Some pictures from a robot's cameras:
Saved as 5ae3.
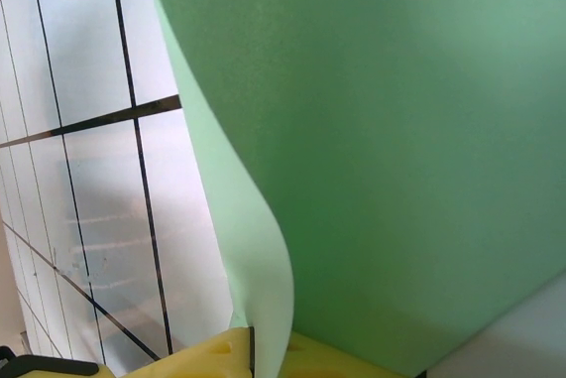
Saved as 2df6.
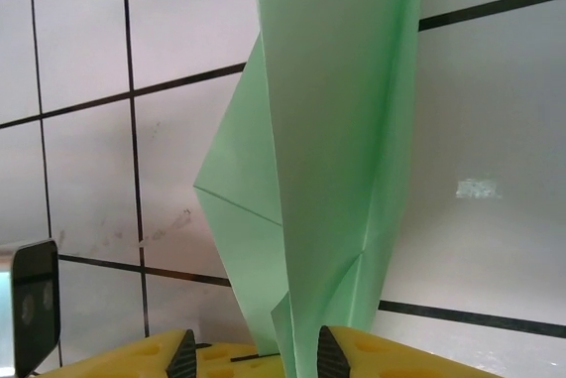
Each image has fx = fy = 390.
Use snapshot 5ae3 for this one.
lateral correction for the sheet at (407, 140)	Right.
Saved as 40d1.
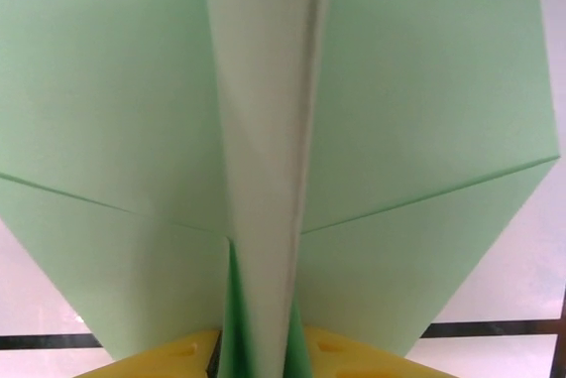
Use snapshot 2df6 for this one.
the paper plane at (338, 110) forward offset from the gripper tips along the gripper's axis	7.3 cm.
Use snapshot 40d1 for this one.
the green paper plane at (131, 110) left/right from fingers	Left 2.6 cm.
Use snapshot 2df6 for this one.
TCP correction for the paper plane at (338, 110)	Right 3.0 cm, up 3.9 cm.
